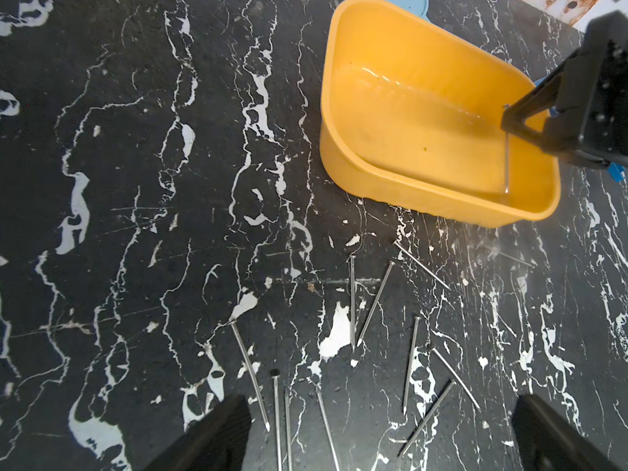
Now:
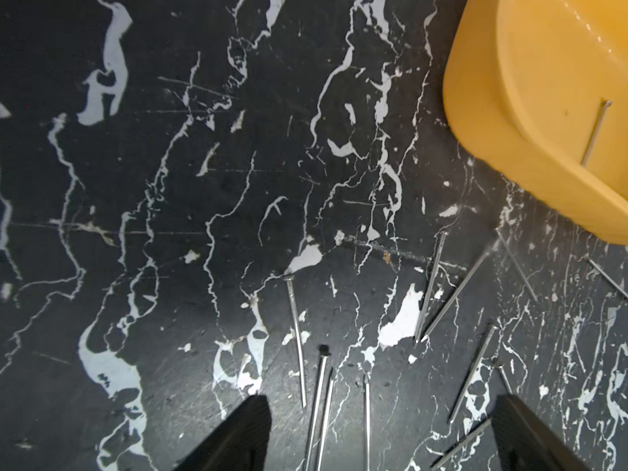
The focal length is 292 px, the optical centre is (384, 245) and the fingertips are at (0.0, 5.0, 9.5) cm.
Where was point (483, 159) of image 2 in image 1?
[367, 197]
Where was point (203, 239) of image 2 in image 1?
[159, 311]
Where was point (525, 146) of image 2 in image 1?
[375, 179]
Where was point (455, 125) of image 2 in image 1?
[336, 181]
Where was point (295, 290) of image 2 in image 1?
[240, 331]
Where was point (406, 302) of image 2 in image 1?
[336, 318]
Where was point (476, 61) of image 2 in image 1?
[325, 138]
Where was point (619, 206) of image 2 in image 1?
[467, 201]
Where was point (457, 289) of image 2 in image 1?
[377, 297]
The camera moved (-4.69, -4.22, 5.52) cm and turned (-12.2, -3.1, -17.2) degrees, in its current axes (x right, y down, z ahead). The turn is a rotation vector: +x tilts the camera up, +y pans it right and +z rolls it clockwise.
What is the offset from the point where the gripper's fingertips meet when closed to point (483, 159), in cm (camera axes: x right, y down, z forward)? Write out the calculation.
Same point in image 1: (367, 197)
Lens distortion: small
Without the rotation = (367, 197) rotated by (12.2, 3.1, 17.2) degrees = (408, 130)
Disparity in x = 408 - 483 = -75 px
Pixels from centre = 408 - 384 = 24 px
Depth = (focal length * move right - pixels from centre * move ahead) / disparity = (292 * (-4.69) - 24 * 5.52) / (-75) = (-1369.48 - 132.48) / (-75) = -1501.96 / (-75) = 20.0 cm
Right of the camera ~ 6.8 cm
Down from the camera ~ -5.5 cm
From the fingertips = (right, down, depth) - fingertips = (6.8, -5.5, 20.0) - (0.0, 5.0, 9.5) = (6.8, -10.5, 10.5) cm
Between the fingers? no
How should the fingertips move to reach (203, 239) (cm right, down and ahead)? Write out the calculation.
Same point in image 1: (159, 311)
Lens distortion: small, but non-square pixels can throw off triangulation
Depth by eye ~ 14.5 cm
Right of the camera = (x - centre x) * depth / focal length = (203 - 384) * 14.5 / 292 = -9.0 cm
Down from the camera = (y - centre y) * depth / focal length = (239 - 245) * 14.5 / 292 = -0.3 cm
From the fingertips = (right, down, depth) - fingertips = (-9.0, -0.3, 14.5) - (0.0, 5.0, 9.5) = (-9.0, -5.3, 5.0) cm
Between the fingers? no
